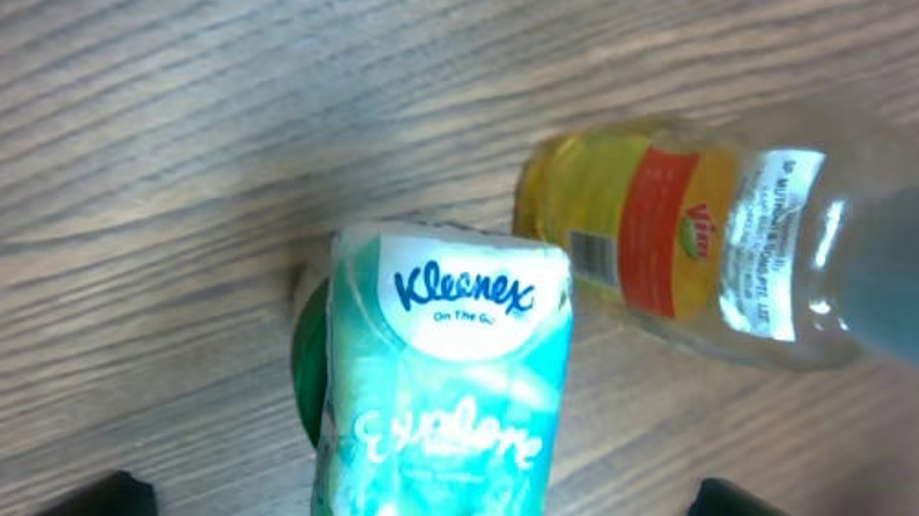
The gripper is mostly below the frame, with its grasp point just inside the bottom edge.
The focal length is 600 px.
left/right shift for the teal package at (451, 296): Right: 8 mm.
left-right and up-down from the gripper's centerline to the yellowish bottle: Right: 66 mm and up: 31 mm.
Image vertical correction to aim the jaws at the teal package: Up.
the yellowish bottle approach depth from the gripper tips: 43 mm.
